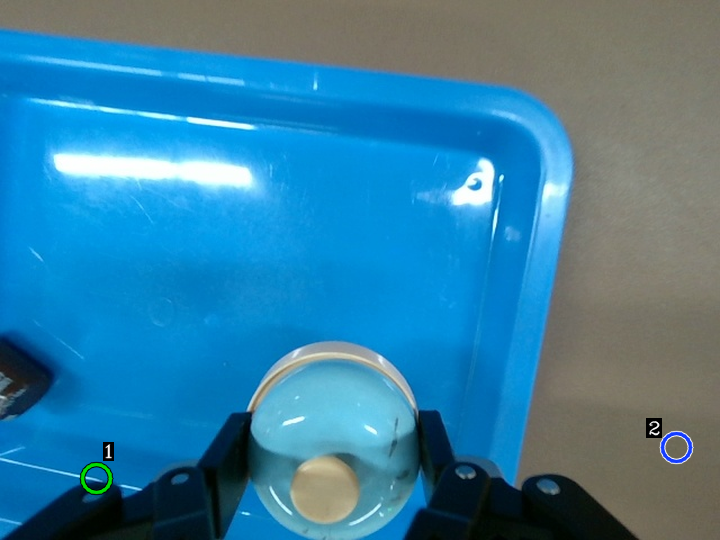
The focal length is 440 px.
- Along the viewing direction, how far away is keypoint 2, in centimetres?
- 22.2 centimetres.
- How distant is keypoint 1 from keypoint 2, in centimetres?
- 32.4 centimetres.
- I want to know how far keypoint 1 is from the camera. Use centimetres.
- 25.7 centimetres.
